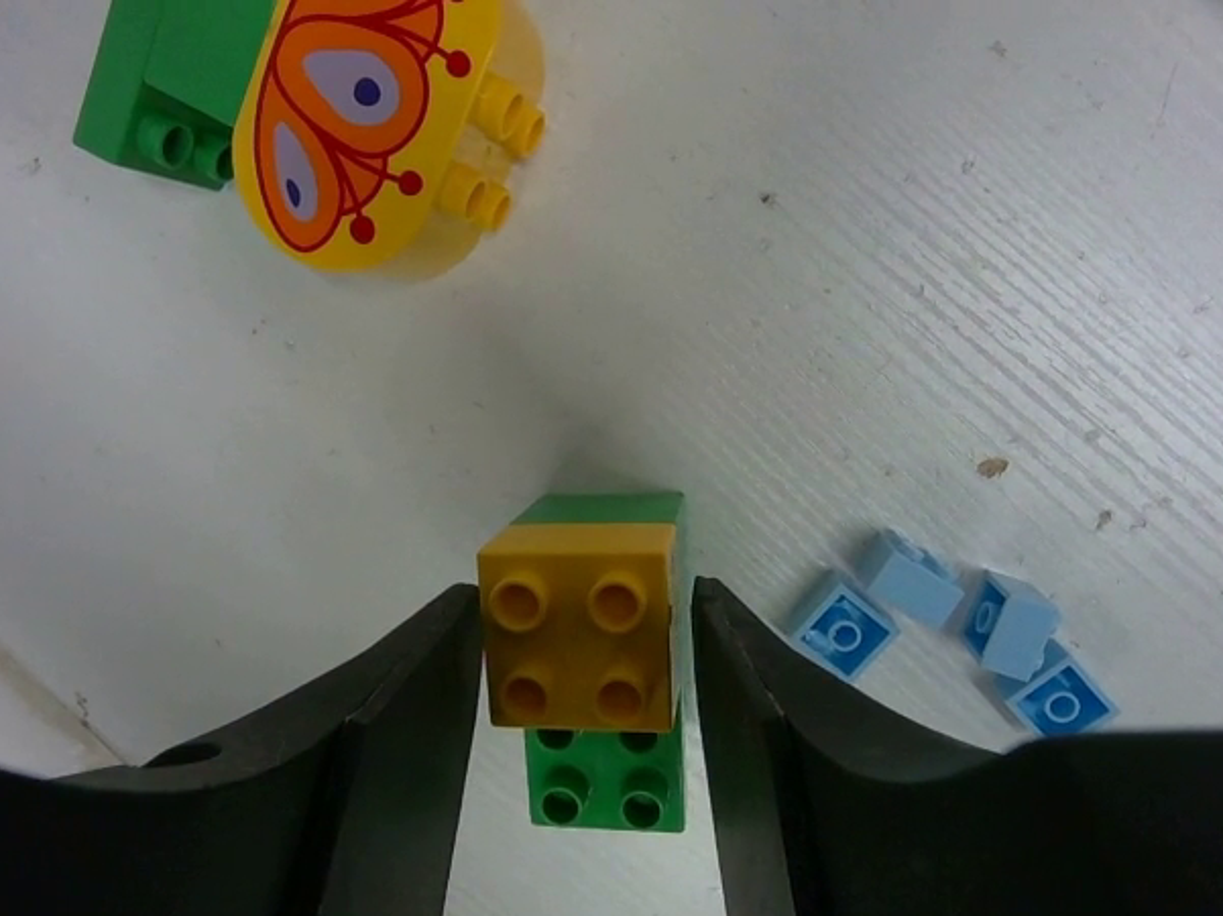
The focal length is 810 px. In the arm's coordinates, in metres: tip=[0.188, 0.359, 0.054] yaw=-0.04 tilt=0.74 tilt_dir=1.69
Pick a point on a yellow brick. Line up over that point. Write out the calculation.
Yellow brick: at (576, 599)
Going straight down, the gripper lands at: (586, 598)
Offset right in the image ~ 0.002 m
Offset up in the image ~ 0.005 m
Image right, in the arm's axes = (cos(yaw), sin(yaw)) = (cos(-0.04), sin(-0.04)) = (0.999, -0.040)
Image up, in the arm's axes = (-sin(yaw), cos(yaw)) = (0.040, 0.999)
Move = offset right * image right + offset up * image up = 0.002 * (0.999, -0.040) + 0.005 * (0.040, 0.999) = (0.002, 0.005) m
New position = tip + move = (0.188, 0.359) + (0.002, 0.005) = (0.190, 0.364) m
Length of the move = sqrt(0.002**2 + 0.005**2) = 0.005 m
Lined up before moving (within 0.02 m)? 0.005 < 0.02, so yes
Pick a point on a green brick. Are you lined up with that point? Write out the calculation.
Green brick: at (617, 782)
Going straight down, the gripper lands at: (586, 598)
Offset right in the image ~ 0.006 m
Offset up in the image ~ -0.034 m
Image right, in the arm's axes = (cos(yaw), sin(yaw)) = (cos(-0.04), sin(-0.04)) = (0.999, -0.040)
Image up, in the arm's axes = (-sin(yaw), cos(yaw)) = (0.040, 0.999)
Move = offset right * image right + offset up * image up = 0.006 * (0.999, -0.040) + (-0.034) * (0.040, 0.999) = (0.005, -0.034) m
New position = tip + move = (0.188, 0.359) + (0.005, -0.034) = (0.193, 0.325) m
Length of the move = sqrt(0.005**2 + (-0.034)**2) = 0.034 m
Lined up (within 0.02 m)? 0.034 >= 0.02, so no
